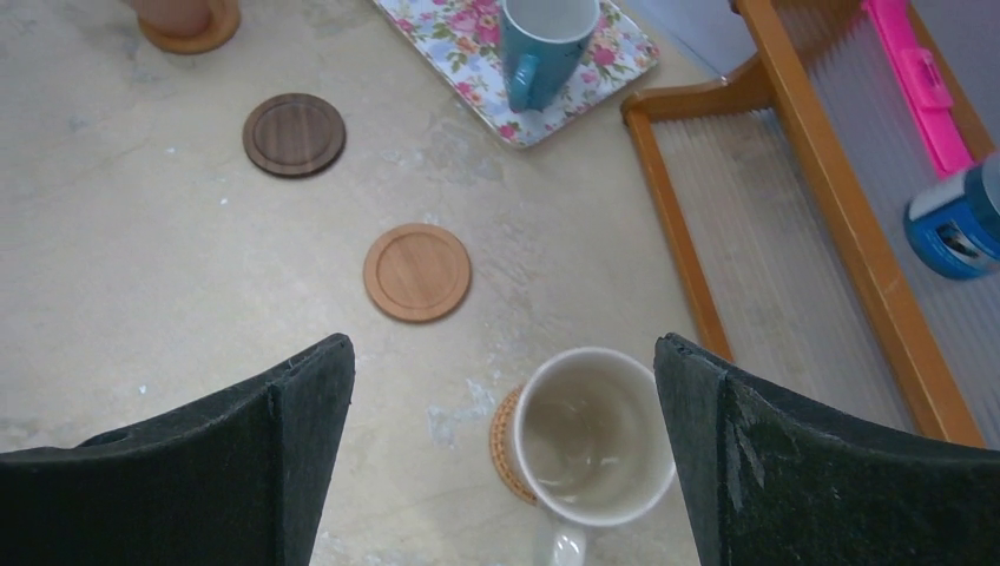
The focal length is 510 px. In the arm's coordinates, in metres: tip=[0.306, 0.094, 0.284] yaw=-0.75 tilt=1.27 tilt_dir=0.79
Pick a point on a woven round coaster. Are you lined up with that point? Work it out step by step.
Woven round coaster: at (494, 445)
Spot straight below the gripper: (470, 437)
Error right in the picture ≈ 0.019 m
Error up in the picture ≈ -0.006 m
Picture right, in the arm's axes = (cos(yaw), sin(yaw)) = (cos(-0.75), sin(-0.75)) = (0.732, -0.682)
Picture up, in the arm's axes = (-sin(yaw), cos(yaw)) = (0.682, 0.732)
Move = error right × picture right + error up × picture up = 0.019 × (0.732, -0.682) + (-0.006) × (0.682, 0.732) = (0.010, -0.017) m
New position = tip + move = (0.306, 0.094) + (0.010, -0.017) = (0.316, 0.077) m
Length of the move = √(0.010² + (-0.017)²) = 0.01972 m
Lined up (within 0.02 m)? 0.01972 < 0.02, so yes
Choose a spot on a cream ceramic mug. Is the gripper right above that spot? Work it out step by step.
Cream ceramic mug: at (589, 442)
Spot straight below the gripper: (470, 437)
Error right in the picture ≈ 0.090 m
Error up in the picture ≈ -0.005 m
Picture right, in the arm's axes = (cos(yaw), sin(yaw)) = (cos(-0.75), sin(-0.75)) = (0.732, -0.682)
Picture up, in the arm's axes = (-sin(yaw), cos(yaw)) = (0.682, 0.732)
Move = error right × picture right + error up × picture up = 0.090 × (0.732, -0.682) + (-0.005) × (0.682, 0.732) = (0.062, -0.065) m
New position = tip + move = (0.306, 0.094) + (0.062, -0.065) = (0.368, 0.029) m
Length of the move = √(0.062² + (-0.065)²) = 0.090 m
Lined up (within 0.02 m)? 0.090 ≥ 0.02, so no
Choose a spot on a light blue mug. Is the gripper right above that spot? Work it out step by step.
Light blue mug: at (532, 81)
Spot straight below the gripper: (470, 437)
Error right in the picture ≈ 0.040 m
Error up in the picture ≈ 0.272 m
Picture right, in the arm's axes = (cos(yaw), sin(yaw)) = (cos(-0.75), sin(-0.75)) = (0.732, -0.682)
Picture up, in the arm's axes = (-sin(yaw), cos(yaw)) = (0.682, 0.732)
Move = error right × picture right + error up × picture up = 0.040 × (0.732, -0.682) + 0.272 × (0.682, 0.732) = (0.215, 0.172) m
New position = tip + move = (0.306, 0.094) + (0.215, 0.172) = (0.521, 0.266) m
Length of the move = √(0.215² + 0.172²) = 0.275 m
Lined up (within 0.02 m)? 0.275 ≥ 0.02, so no
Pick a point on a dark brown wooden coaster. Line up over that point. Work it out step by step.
Dark brown wooden coaster: at (293, 129)
Spot straight below the gripper: (470, 437)
Error right in the picture ≈ -0.170 m
Error up in the picture ≈ 0.268 m
Picture right, in the arm's axes = (cos(yaw), sin(yaw)) = (cos(-0.75), sin(-0.75)) = (0.732, -0.682)
Picture up, in the arm's axes = (-sin(yaw), cos(yaw)) = (0.682, 0.732)
Move = error right × picture right + error up × picture up = -0.170 × (0.732, -0.682) + 0.268 × (0.682, 0.732) = (0.058, 0.312) m
New position = tip + move = (0.306, 0.094) + (0.058, 0.312) = (0.364, 0.406) m
Length of the move = √(0.058² + 0.312²) = 0.317 m
Already lined up (within 0.02 m)? 0.317 ≥ 0.02, so no
